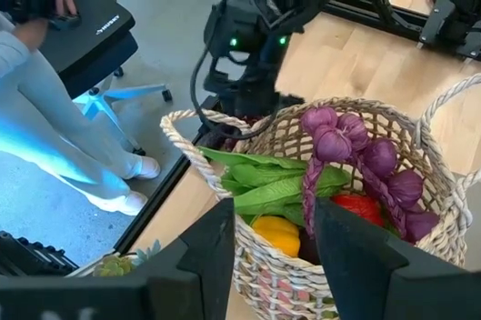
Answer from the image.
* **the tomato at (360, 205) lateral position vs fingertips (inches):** 6.6 right
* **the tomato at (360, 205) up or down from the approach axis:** down
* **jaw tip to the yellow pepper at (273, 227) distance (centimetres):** 34.6
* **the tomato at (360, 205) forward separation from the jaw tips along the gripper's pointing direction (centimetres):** 30.6
